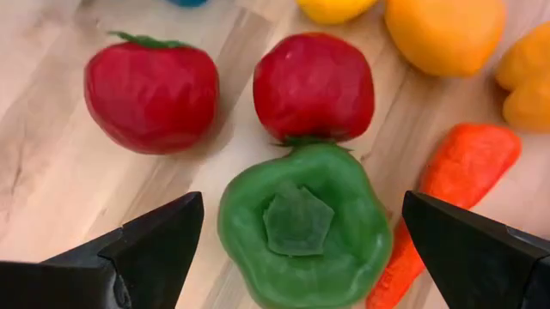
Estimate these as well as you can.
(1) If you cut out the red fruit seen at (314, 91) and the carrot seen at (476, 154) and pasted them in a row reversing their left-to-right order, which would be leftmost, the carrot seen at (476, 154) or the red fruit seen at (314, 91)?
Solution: the carrot
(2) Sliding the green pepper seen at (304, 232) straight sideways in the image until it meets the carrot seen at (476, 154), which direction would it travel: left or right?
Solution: right
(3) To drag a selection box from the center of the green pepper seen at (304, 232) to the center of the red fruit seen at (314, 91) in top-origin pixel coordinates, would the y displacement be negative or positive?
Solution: negative
